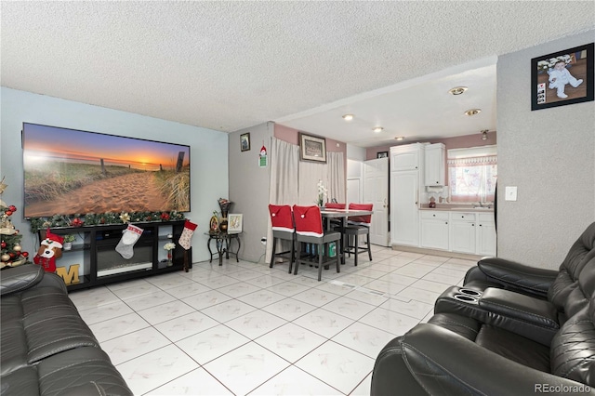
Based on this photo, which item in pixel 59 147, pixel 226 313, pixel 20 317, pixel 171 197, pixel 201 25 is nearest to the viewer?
pixel 20 317

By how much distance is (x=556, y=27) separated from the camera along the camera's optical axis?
6.53 feet

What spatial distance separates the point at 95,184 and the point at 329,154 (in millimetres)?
4073

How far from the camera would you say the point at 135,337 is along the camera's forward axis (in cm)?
216

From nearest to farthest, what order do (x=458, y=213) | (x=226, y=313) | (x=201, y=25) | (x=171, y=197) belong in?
(x=201, y=25)
(x=226, y=313)
(x=171, y=197)
(x=458, y=213)

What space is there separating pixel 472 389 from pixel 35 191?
13.9ft

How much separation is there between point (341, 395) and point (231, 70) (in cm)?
278

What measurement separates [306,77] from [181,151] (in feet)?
8.15

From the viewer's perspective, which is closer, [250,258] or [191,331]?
[191,331]

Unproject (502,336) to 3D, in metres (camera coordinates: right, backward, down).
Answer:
(0.94, -1.24, 0.64)

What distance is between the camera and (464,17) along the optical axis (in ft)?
6.18

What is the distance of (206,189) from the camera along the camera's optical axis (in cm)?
484

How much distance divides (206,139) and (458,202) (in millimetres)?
5162

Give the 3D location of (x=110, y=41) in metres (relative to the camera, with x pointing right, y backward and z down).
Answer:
(-1.49, -2.14, -1.25)

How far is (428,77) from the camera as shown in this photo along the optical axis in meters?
2.81

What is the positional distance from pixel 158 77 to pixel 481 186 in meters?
5.80

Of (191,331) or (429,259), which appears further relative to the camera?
(429,259)

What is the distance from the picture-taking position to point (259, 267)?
439 centimetres

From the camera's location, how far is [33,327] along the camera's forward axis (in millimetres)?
1364

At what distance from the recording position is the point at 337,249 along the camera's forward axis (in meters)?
4.01

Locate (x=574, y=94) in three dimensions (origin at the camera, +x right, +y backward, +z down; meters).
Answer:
(2.12, -2.07, -0.80)

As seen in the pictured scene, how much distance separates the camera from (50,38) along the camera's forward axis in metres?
2.09

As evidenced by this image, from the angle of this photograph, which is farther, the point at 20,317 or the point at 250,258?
the point at 250,258
